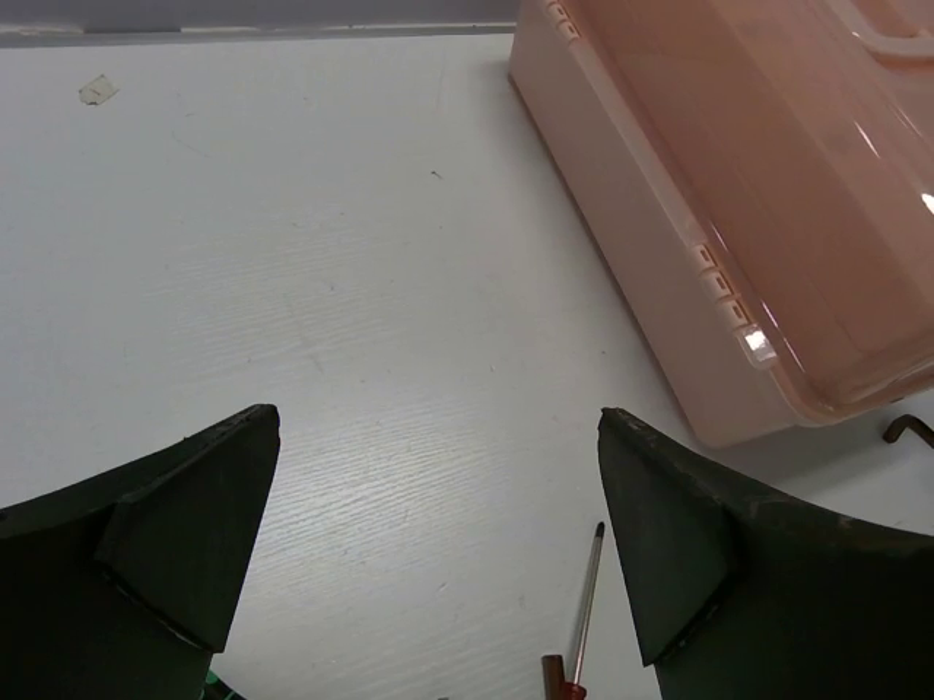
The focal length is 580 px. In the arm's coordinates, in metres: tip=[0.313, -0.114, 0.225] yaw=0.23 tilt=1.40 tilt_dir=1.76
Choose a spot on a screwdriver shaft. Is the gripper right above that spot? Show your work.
Screwdriver shaft: pixel (587, 604)
Spot straight below the gripper: (362, 557)
Gap right in the image ≈ 0.137 m
Gap up in the image ≈ -0.022 m
Image right, in the arm's axes = (cos(yaw), sin(yaw)) = (cos(0.23), sin(0.23)) = (0.974, 0.228)
Image up, in the arm's axes = (-sin(yaw), cos(yaw)) = (-0.228, 0.974)
Move = gap right × image right + gap up × image up = 0.137 × (0.974, 0.228) + (-0.022) × (-0.228, 0.974) = (0.138, 0.010) m
Target = tip + move = (0.313, -0.114) + (0.138, 0.010) = (0.451, -0.104) m
Length of the move = √(0.138² + 0.010²) = 0.138 m
Lined up (within 0.02 m)? 0.138 ≥ 0.02, so no
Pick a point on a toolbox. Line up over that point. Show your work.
Toolbox: pixel (759, 219)
Spot straight below the gripper: (362, 557)
Gap right in the image ≈ 0.185 m
Gap up in the image ≈ 0.156 m
Image right, in the arm's axes = (cos(yaw), sin(yaw)) = (cos(0.23), sin(0.23)) = (0.974, 0.228)
Image up, in the arm's axes = (-sin(yaw), cos(yaw)) = (-0.228, 0.974)
Move = gap right × image right + gap up × image up = 0.185 × (0.974, 0.228) + 0.156 × (-0.228, 0.974) = (0.145, 0.194) m
Target = tip + move = (0.313, -0.114) + (0.145, 0.194) = (0.458, 0.080) m
Length of the move = √(0.145² + 0.194²) = 0.242 m
Lined up before moving (within 0.02 m)? 0.242 ≥ 0.02, so no
